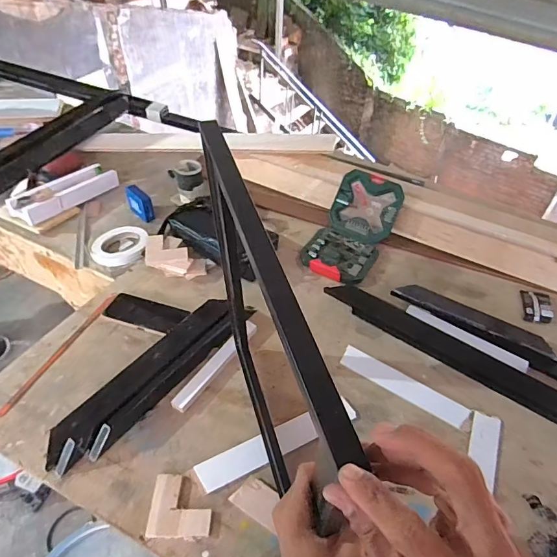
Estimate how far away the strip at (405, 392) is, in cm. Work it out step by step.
Endpoints: (343, 354), (465, 420)
Real span ≈ 28.1 cm
Span in pixels = √((465 - 343)² + (420 - 354)²) = 139 px
Focal length ≈ 420 px
Depth = focal length × real span / span in pixels = 420 × 28.1 / 139 = 84.9 cm
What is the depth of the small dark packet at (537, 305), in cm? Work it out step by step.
Endpoints: (521, 307), (553, 307)
Real span ≈ 7.7 cm
Span in pixels = 553 - 521 = 32 px
Depth = focal length × real span / span in pixels = 420 × 7.7 / 32 = 101.1 cm
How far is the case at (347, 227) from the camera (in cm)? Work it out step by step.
Endpoints: (383, 178), (326, 277)
Real span ≈ 29.0 cm
Span in pixels = √((383 - 326)² + (277 - 178)²) = 114 px
Depth = focal length × real span / span in pixels = 420 × 29.0 / 114 = 106.8 cm
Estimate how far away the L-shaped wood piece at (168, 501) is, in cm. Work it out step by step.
Endpoints: (148, 515), (212, 515)
Real span ≈ 9.9 cm
Span in pixels = 212 - 148 = 64 px
Depth = focal length × real span / span in pixels = 420 × 9.9 / 64 = 65.0 cm
